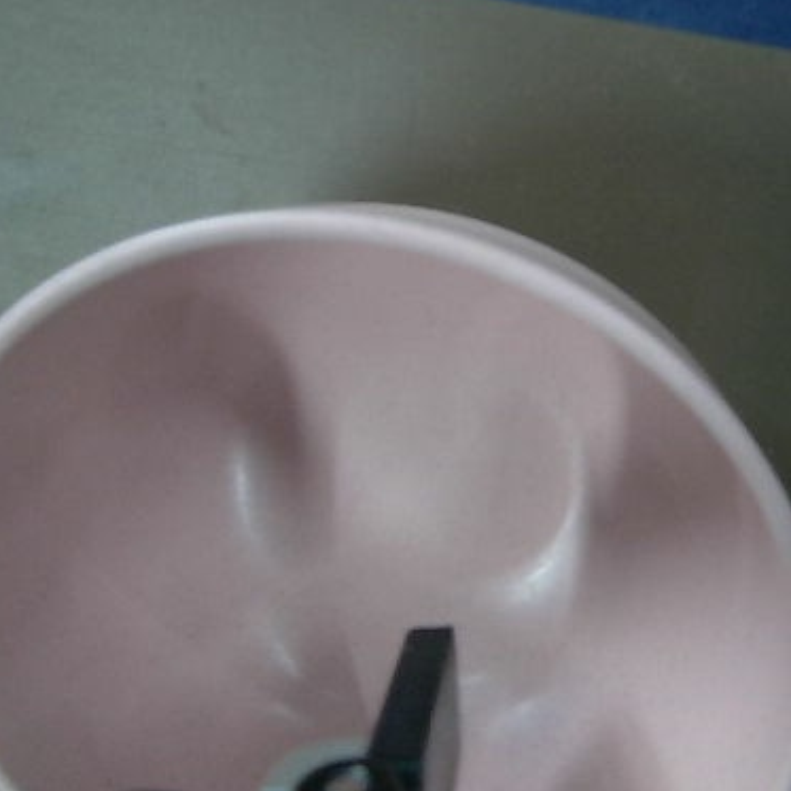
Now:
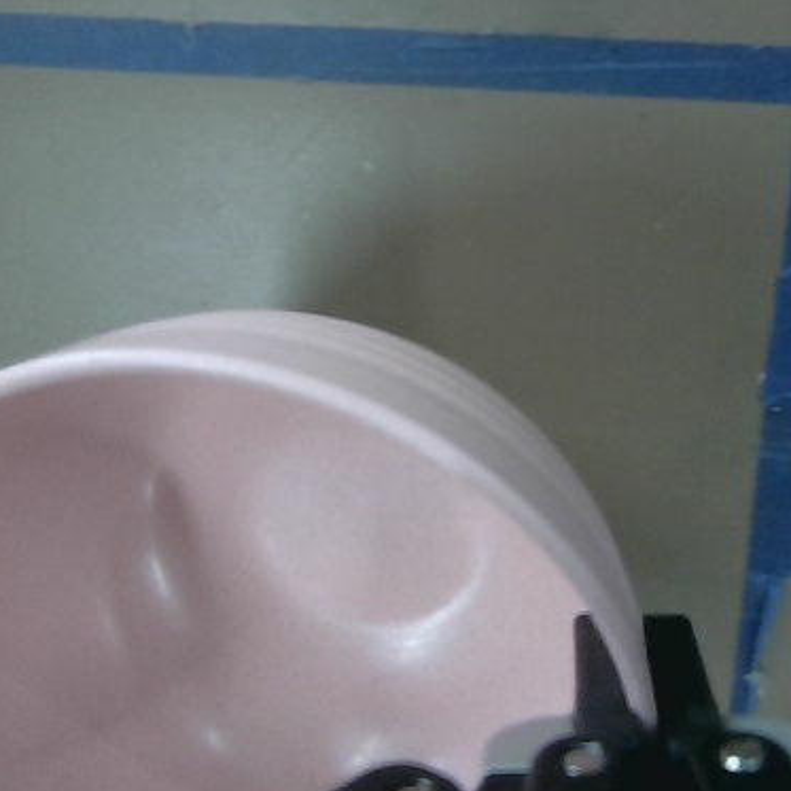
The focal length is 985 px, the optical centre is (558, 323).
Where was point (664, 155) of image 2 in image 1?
out of view
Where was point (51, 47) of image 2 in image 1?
out of view
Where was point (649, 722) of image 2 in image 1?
on the gripper
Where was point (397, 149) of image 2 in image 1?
out of view
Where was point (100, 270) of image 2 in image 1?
out of view
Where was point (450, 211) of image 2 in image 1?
out of view
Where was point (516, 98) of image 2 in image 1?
out of view
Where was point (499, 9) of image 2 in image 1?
out of view
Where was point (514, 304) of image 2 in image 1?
out of view
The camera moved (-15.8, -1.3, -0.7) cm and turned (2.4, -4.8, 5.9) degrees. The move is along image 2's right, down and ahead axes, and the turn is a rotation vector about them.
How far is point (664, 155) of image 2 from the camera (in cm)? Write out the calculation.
Same point in image 1: out of view, so can't triangulate
Depth by eye ≈ 17.9 cm
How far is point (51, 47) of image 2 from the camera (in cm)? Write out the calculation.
Same point in image 1: out of view, so can't triangulate
Depth by eye ≈ 19.0 cm
